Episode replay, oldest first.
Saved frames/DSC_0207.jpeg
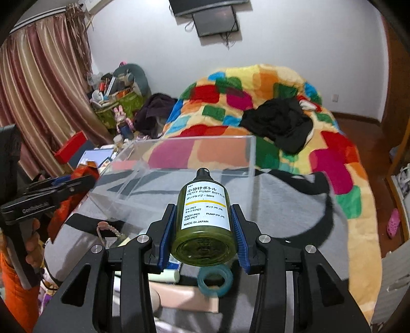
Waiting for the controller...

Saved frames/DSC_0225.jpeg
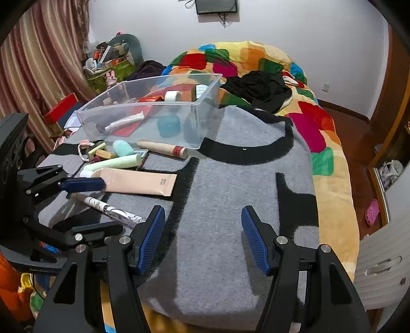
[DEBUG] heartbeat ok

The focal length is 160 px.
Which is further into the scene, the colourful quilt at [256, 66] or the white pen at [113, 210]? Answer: the colourful quilt
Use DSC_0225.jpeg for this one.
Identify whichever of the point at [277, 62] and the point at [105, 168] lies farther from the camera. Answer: the point at [277, 62]
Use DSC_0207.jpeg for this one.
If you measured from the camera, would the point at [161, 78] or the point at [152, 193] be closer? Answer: the point at [152, 193]
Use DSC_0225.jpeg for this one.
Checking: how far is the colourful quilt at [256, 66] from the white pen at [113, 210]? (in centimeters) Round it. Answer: 90cm
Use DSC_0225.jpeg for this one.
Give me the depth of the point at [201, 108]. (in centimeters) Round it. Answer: 19cm
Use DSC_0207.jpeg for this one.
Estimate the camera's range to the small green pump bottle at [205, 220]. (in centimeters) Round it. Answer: 8cm
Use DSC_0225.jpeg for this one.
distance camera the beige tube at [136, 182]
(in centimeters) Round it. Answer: 17cm
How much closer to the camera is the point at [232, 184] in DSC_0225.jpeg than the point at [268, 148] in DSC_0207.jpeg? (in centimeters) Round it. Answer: 30cm
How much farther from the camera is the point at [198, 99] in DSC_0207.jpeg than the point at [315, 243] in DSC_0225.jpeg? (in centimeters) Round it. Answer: 63cm
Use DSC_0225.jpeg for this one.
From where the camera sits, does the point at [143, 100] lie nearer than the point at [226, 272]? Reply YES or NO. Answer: NO
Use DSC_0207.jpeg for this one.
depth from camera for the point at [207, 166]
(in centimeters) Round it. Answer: 31cm
